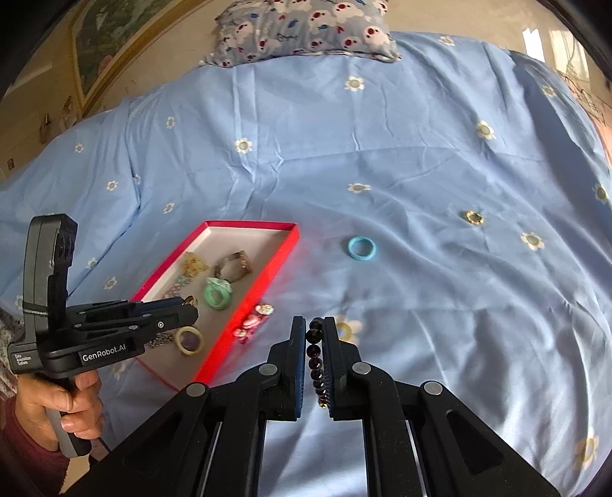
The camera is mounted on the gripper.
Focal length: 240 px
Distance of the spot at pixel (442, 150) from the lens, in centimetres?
I'd estimate 40.2 centimetres.
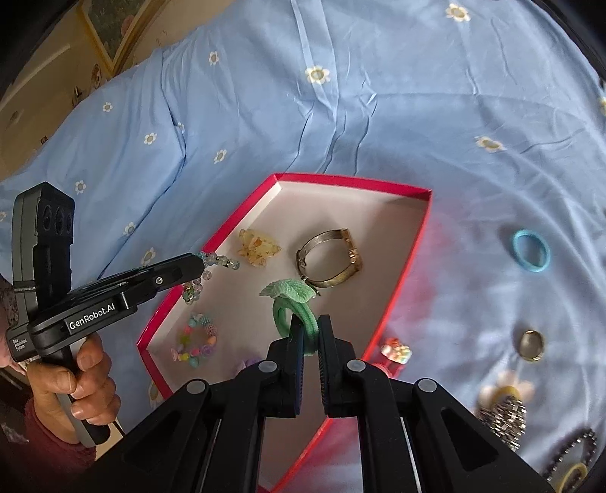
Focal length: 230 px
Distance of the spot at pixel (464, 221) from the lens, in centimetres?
I'd estimate 18.4 centimetres.
